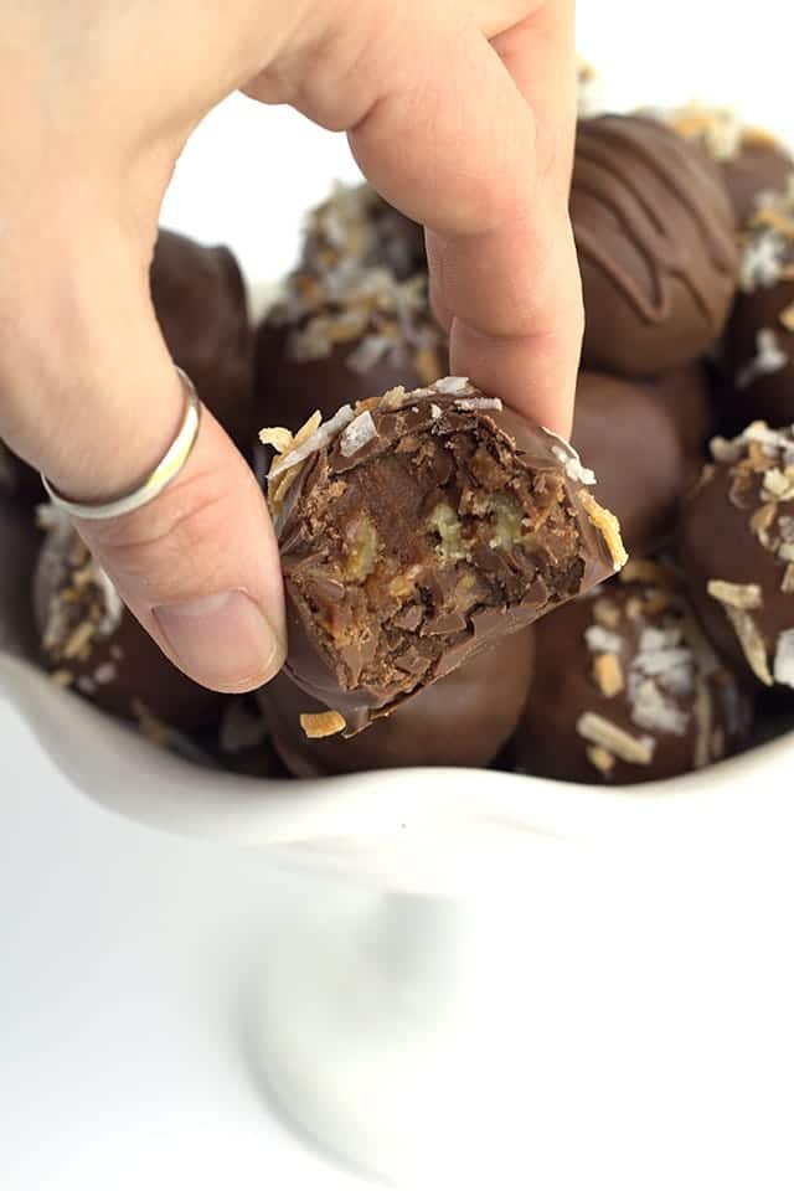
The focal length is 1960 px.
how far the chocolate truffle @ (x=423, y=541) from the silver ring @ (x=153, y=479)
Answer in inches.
2.0 in
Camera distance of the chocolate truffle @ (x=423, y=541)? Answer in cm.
26.1 cm
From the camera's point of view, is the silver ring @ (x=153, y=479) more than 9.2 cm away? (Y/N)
Y
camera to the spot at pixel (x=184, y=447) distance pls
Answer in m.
0.224 m
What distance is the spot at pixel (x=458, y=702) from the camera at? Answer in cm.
30.5 cm
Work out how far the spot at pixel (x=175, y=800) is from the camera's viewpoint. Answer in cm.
30.2 cm
